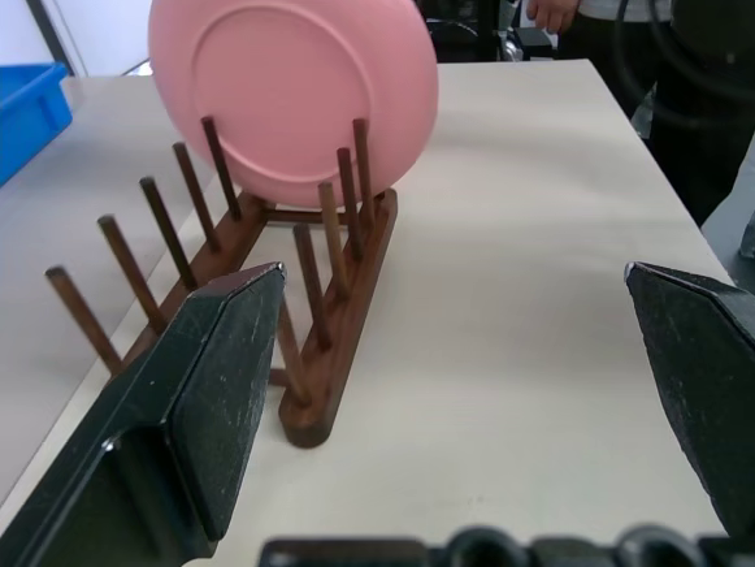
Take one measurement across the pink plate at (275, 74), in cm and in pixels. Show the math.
Physical size ≈ 18.1 cm
Edge pixels: (155, 74), (437, 74)
Size in the image = 437 - 155 = 282 px
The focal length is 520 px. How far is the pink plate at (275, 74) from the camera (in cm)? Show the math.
Distance from the camera = focal length × physical size / size in the image = 520 × 18.1 / 282 = 33.4 cm
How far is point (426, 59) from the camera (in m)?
0.31
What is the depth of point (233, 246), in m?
0.35
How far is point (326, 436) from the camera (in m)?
0.26
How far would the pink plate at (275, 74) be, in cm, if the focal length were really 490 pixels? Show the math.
Distance from the camera = focal length × physical size / size in the image = 490 × 18.1 / 282 = 31.5 cm
